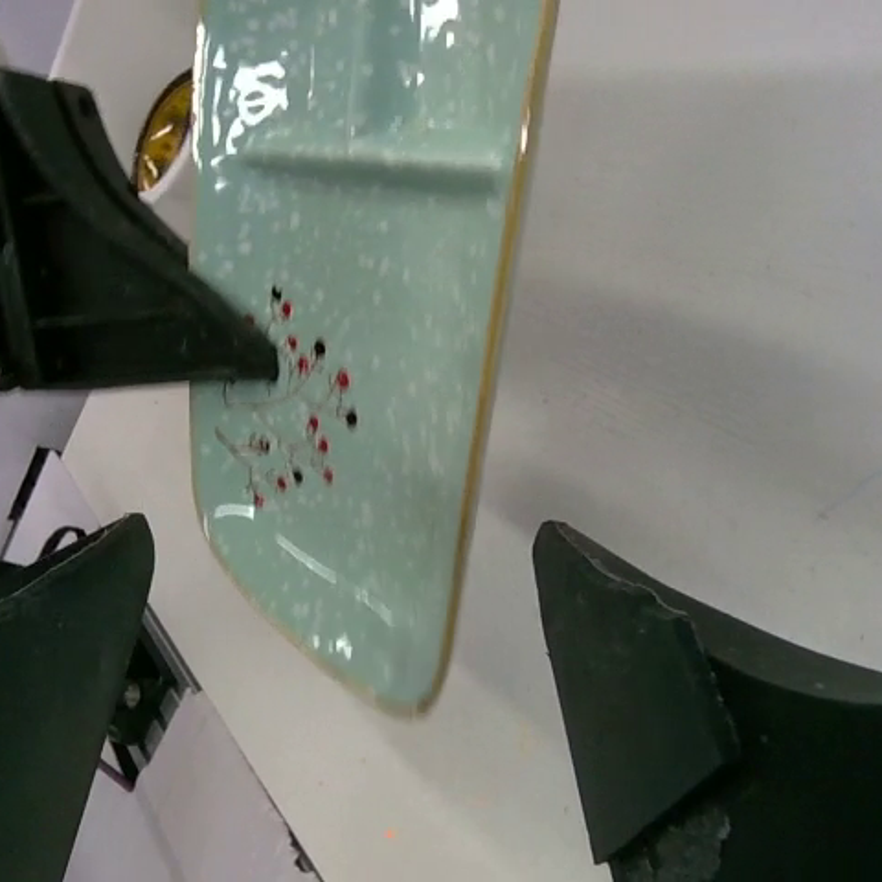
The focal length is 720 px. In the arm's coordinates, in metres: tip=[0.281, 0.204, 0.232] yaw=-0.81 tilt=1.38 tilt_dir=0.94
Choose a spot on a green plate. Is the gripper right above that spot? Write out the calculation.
Green plate: pixel (362, 129)
Spot straight below the gripper: (718, 649)
Offset right in the image ~ 0.000 m
Offset up in the image ~ 0.117 m
Image right, in the arm's axes = (cos(yaw), sin(yaw)) = (cos(-0.81), sin(-0.81)) = (0.689, -0.724)
Image up, in the arm's axes = (-sin(yaw), cos(yaw)) = (0.724, 0.689)
Move = offset right * image right + offset up * image up = 0.000 * (0.689, -0.724) + 0.117 * (0.724, 0.689) = (0.085, 0.081) m
Goal = tip + move = (0.281, 0.204) + (0.085, 0.081) = (0.366, 0.285) m
Length of the move = sqrt(0.085**2 + 0.081**2) = 0.117 m
Lined up (within 0.02 m)? 0.117 >= 0.02, so no
